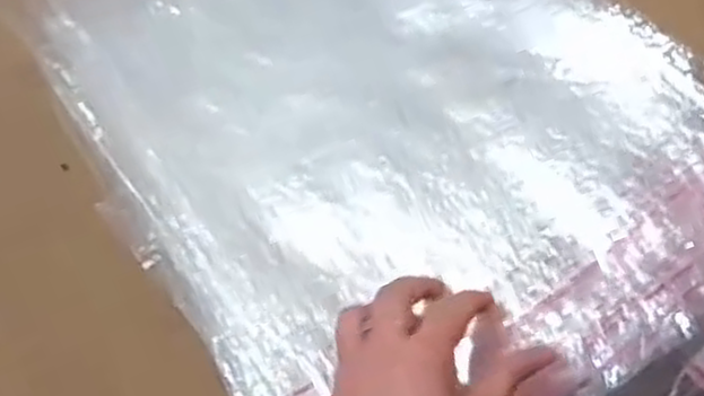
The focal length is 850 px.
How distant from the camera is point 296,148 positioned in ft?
1.933

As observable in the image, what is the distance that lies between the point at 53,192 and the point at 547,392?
45.7 cm

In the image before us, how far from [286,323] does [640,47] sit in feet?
0.949

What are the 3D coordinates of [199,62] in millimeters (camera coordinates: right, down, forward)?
(-100, -93, 630)

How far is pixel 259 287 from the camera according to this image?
0.537m

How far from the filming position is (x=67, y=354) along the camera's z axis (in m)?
0.730

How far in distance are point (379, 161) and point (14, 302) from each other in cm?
31.4

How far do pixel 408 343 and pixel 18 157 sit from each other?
0.434 m

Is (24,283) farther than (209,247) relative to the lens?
Yes

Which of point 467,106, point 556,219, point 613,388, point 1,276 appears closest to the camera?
point 613,388

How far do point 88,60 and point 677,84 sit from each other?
0.395m

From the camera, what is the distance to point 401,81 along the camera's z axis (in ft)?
1.979

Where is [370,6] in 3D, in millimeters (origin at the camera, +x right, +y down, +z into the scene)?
(15, -139, 635)

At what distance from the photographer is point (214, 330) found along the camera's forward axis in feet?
1.746

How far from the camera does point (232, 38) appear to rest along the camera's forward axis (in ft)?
2.096

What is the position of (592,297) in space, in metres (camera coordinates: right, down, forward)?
(0.143, 0.060, 0.492)

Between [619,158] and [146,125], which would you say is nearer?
[619,158]

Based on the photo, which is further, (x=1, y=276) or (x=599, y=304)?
(x=1, y=276)

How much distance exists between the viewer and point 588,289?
494 mm

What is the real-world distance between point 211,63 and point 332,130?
0.330ft

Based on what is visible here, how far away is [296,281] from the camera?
534 millimetres

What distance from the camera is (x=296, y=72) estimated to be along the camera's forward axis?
0.620 metres

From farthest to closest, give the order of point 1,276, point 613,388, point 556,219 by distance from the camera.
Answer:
point 1,276, point 556,219, point 613,388
